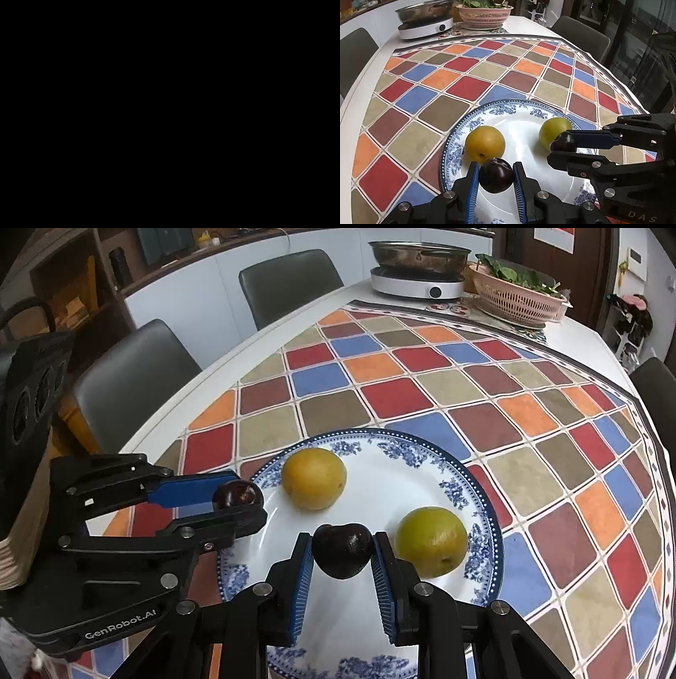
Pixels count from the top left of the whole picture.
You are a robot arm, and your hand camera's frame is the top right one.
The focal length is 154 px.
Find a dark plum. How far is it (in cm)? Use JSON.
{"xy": [496, 175], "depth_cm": 10.5}
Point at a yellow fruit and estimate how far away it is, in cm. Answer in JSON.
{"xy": [485, 144], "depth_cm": 16.4}
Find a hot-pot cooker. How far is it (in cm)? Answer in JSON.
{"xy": [425, 21], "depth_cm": 44.5}
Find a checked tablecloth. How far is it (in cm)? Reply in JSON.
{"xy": [458, 82], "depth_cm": 30.3}
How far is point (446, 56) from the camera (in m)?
0.379
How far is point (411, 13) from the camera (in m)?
0.394
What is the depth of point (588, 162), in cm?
9.8
